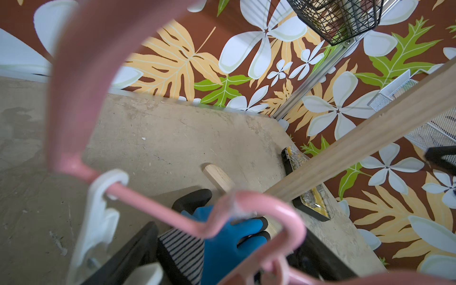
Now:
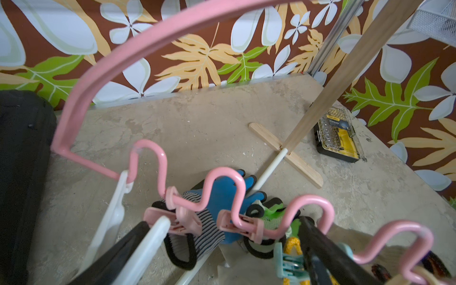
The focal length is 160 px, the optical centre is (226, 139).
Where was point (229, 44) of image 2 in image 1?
[217, 58]
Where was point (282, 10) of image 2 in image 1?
[274, 49]
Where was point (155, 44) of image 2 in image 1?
moved
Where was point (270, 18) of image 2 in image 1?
[263, 51]
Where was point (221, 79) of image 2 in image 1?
[196, 95]
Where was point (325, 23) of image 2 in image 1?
[298, 79]
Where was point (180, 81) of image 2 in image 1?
[141, 78]
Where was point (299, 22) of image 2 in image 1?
[282, 68]
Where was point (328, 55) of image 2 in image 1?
[293, 107]
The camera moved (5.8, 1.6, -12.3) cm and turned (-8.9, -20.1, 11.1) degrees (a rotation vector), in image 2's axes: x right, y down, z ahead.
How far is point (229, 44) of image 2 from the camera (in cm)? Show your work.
Same point in image 1: (217, 58)
Lens distortion: small, but non-square pixels can throw off triangulation
Estimated depth ≈ 46.6 cm
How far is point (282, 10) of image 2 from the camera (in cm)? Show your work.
Same point in image 1: (274, 49)
Lens distortion: small, but non-square pixels can throw off triangulation
Estimated depth ≈ 46.4 cm
